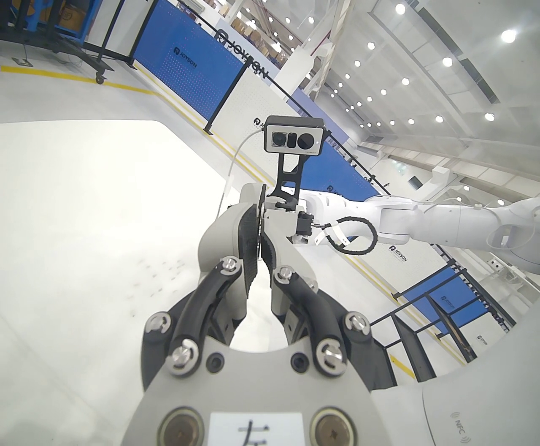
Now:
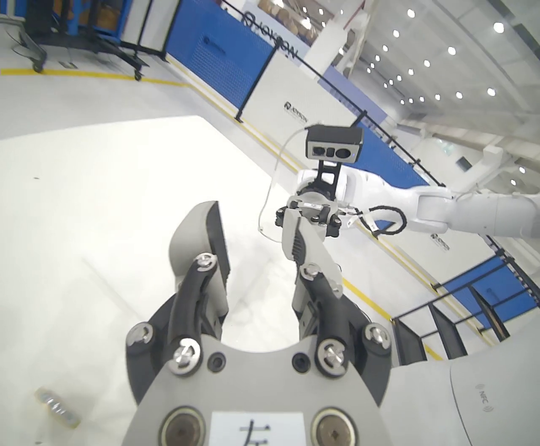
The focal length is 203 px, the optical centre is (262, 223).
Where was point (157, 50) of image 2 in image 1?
[123, 56]
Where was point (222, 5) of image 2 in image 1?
[196, 19]
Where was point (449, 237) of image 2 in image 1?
[405, 249]
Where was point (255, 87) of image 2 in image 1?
[225, 101]
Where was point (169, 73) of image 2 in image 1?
[135, 79]
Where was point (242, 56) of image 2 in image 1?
[213, 70]
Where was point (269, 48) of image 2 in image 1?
[240, 65]
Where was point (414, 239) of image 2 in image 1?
[375, 251]
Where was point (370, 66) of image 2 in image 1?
[334, 91]
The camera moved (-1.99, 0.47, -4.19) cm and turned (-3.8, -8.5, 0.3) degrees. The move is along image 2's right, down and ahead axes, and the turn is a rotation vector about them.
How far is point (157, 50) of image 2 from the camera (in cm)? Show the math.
Same point in image 1: (123, 56)
Lens distortion: too large to triangulate
Depth by eye ≈ 274.0 cm
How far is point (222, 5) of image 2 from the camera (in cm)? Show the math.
Same point in image 1: (196, 19)
Lens distortion: too large to triangulate
Depth by eye ≈ 245.5 cm
